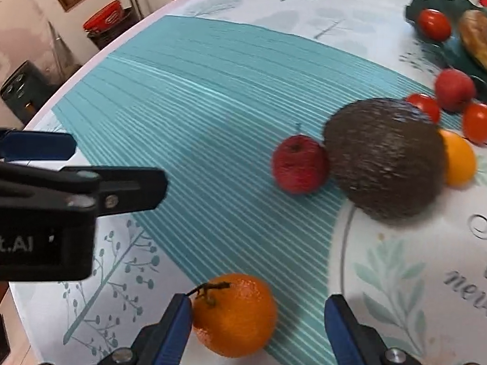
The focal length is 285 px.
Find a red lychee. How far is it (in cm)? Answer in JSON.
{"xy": [298, 165], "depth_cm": 14.7}
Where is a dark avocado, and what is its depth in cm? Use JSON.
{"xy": [387, 159], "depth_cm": 11.1}
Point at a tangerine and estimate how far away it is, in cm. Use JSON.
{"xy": [236, 315], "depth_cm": 11.8}
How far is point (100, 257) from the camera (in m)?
0.180
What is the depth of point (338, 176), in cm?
13.3
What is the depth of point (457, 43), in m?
0.195
